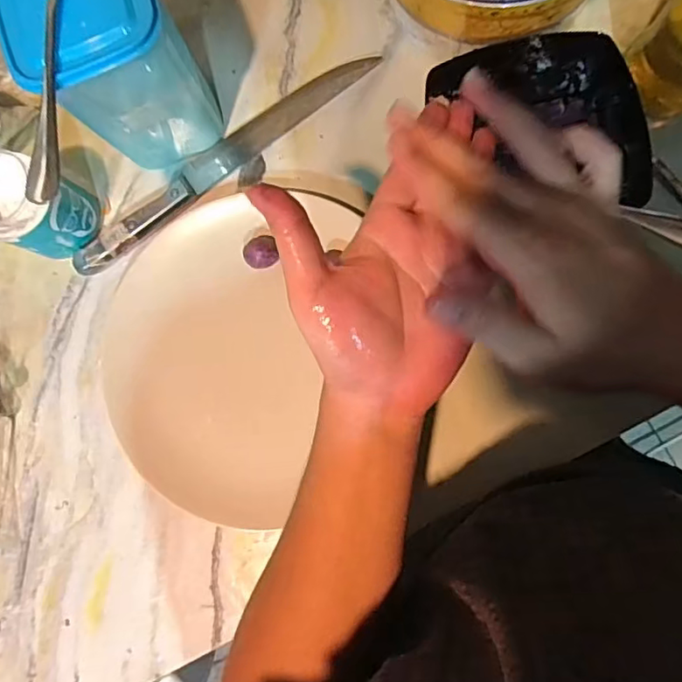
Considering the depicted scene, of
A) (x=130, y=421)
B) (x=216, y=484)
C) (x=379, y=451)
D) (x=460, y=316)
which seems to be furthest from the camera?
(x=216, y=484)

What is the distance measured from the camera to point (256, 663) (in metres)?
0.32

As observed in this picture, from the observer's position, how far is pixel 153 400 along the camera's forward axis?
45.7 centimetres

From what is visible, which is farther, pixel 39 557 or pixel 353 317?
pixel 39 557

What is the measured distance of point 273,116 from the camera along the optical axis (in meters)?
0.46

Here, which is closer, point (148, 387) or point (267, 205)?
point (267, 205)

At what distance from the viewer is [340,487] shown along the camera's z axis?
293 millimetres

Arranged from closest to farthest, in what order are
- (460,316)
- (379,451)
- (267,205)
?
(460,316) → (267,205) → (379,451)

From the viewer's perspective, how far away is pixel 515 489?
36.4 cm

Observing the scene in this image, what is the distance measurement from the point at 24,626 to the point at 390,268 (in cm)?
41.3

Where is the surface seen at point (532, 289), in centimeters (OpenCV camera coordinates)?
(8.2, -2.2, 23.9)

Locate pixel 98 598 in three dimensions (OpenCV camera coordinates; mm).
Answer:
(-188, 199, 446)

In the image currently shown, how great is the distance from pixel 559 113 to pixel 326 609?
0.37 meters

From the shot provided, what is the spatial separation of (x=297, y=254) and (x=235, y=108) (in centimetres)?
27.2

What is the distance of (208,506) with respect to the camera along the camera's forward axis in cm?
49.4

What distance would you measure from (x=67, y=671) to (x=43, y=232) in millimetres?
336

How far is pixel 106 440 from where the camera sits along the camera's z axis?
0.45m

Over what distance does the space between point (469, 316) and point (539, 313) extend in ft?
0.11

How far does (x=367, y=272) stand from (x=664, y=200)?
0.29 m

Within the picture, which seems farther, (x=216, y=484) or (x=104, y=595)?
(x=216, y=484)

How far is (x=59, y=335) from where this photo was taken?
469 millimetres

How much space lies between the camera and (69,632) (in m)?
0.44

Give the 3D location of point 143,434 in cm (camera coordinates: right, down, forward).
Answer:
(-15.7, 7.4, 45.2)
